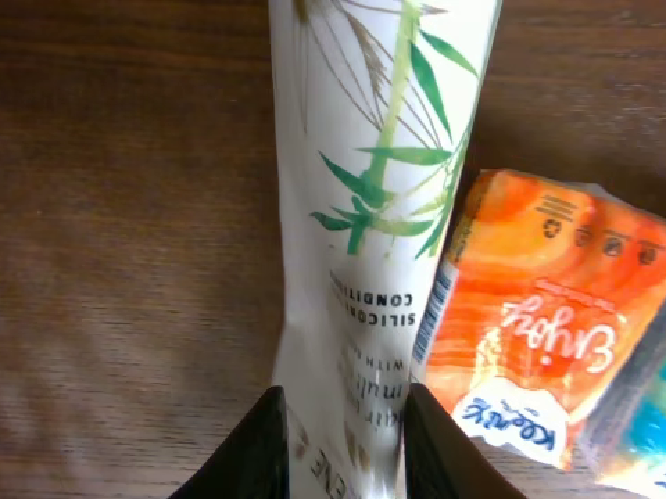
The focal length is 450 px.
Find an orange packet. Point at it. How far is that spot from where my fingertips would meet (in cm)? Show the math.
Where the fingertips would meet: pixel (345, 409), depth ≈ 9.5 cm
Orange packet: pixel (562, 265), depth ≈ 10.6 cm
Forward = object depth − fingertip depth = 10.6 − 9.5 = 1.1 cm
Right of the fingertips ≈ 5.1 cm
Down from the fingertips ≈ -3.0 cm
Distance = √(forward² + right² + down²) = √(1.1² + 5.1² + (-3.0)²) = 6.0 cm
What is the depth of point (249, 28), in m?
0.122
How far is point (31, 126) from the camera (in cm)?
13.4
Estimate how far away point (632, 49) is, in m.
0.117
